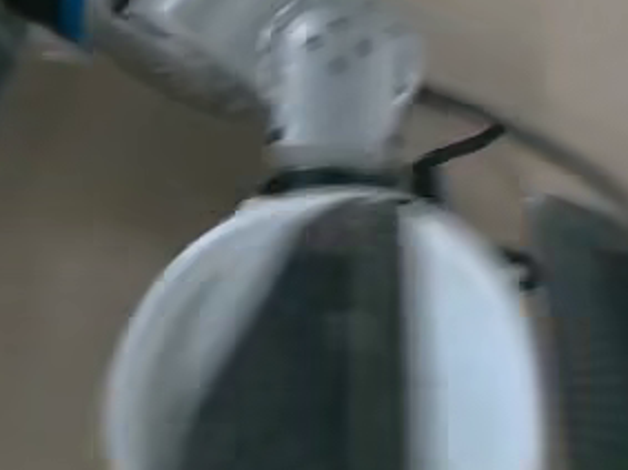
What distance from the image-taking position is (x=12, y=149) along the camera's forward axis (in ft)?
1.11

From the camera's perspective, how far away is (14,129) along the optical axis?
0.34 m

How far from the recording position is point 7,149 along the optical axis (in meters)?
0.34

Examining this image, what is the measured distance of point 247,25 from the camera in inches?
11.38

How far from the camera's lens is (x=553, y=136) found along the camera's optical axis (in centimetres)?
34.6

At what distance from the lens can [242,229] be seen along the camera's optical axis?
0.15 meters

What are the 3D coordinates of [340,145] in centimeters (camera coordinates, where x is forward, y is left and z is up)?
(25.7, -0.8, 2.7)

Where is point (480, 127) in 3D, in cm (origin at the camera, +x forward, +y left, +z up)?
(34.7, -6.7, 4.4)

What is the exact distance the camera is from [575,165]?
0.34m

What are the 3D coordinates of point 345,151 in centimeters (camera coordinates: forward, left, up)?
(25.6, -0.9, 2.5)

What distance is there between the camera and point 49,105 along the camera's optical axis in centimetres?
35.2

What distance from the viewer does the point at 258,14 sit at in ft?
0.95
